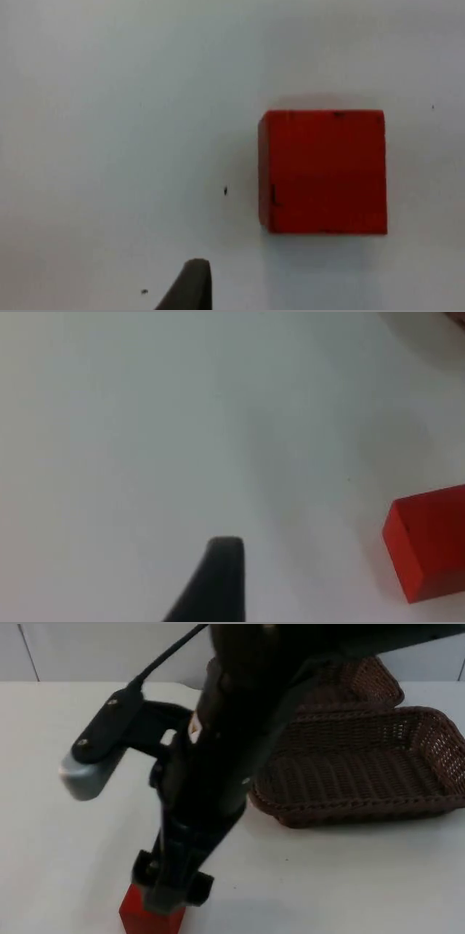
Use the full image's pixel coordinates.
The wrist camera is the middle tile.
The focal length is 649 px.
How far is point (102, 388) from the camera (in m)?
0.510
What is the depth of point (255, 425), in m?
0.485
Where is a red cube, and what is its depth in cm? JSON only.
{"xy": [442, 541], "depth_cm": 37.5}
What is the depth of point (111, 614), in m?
0.408
